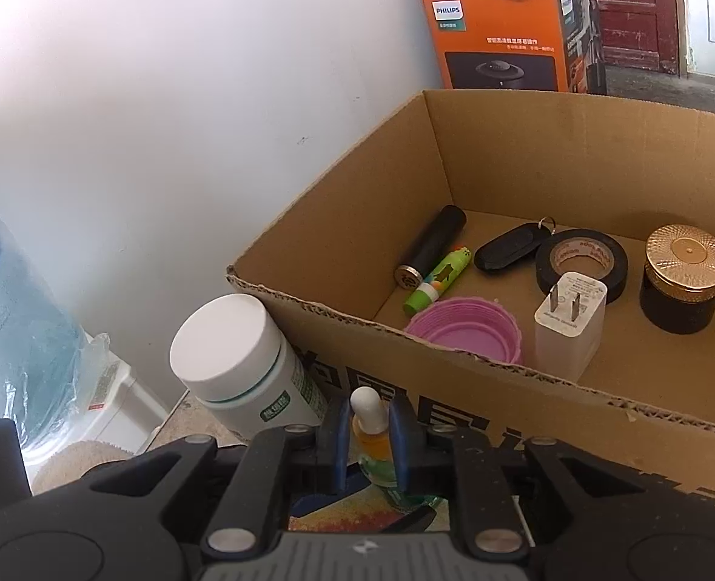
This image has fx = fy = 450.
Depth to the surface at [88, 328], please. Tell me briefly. About 751 millimetres from the camera.
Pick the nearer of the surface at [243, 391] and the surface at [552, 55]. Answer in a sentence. The closer one is the surface at [243, 391].
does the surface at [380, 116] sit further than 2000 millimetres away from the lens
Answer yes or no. No
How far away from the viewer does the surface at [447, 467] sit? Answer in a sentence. Its depth is about 89 millimetres.
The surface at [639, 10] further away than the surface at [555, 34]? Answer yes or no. Yes
